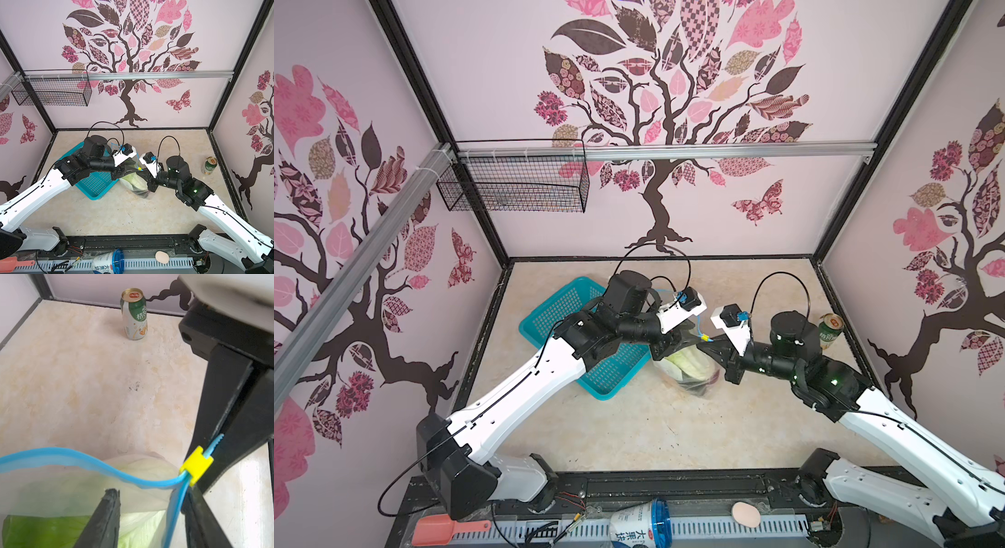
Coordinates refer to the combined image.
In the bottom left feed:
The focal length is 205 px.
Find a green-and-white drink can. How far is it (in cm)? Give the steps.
Pixel: (134, 314)
Endpoints: (122, 315), (147, 313)
Span in pixels = √((147 − 122)² + (315 − 313)²) = 25 px
Actual span ≈ 6.2 cm
Depth = focal length × actual span / span in pixels = 205 × 6.2 / 25 = 50.8 cm
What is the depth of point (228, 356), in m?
0.10
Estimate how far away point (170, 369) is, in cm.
51.9
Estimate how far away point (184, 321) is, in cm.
11.5
